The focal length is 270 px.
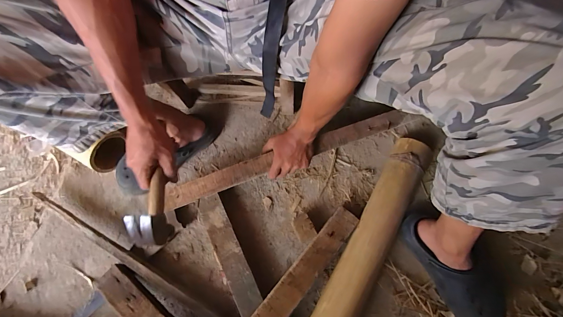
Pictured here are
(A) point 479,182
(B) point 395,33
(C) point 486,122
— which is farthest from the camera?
(A) point 479,182

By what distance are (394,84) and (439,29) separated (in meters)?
0.087

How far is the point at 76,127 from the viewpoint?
0.508 meters

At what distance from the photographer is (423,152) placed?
672 millimetres

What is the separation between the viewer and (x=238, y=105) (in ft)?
2.538

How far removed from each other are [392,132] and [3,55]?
76.2cm

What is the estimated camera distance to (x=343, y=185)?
699mm

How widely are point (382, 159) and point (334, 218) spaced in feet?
0.675

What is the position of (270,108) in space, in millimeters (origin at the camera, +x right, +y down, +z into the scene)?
(-21, -98, 532)

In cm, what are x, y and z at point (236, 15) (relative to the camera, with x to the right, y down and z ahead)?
(-6.4, -20.2, 38.1)

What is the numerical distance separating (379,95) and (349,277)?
1.314ft

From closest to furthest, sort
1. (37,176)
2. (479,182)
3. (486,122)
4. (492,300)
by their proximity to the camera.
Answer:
(486,122) → (479,182) → (492,300) → (37,176)

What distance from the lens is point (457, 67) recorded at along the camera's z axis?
288 millimetres

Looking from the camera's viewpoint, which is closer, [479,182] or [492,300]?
[479,182]

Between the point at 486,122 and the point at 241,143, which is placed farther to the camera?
the point at 241,143

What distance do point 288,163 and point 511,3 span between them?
432mm

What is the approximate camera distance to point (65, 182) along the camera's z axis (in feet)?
2.409

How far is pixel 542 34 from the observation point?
0.789 ft

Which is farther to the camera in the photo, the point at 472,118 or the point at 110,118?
the point at 110,118

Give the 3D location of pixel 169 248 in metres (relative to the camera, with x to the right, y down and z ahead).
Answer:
(-0.280, 0.226, 0.678)

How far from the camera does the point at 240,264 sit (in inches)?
24.72

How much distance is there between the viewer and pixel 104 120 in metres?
0.505

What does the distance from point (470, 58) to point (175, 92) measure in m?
0.607
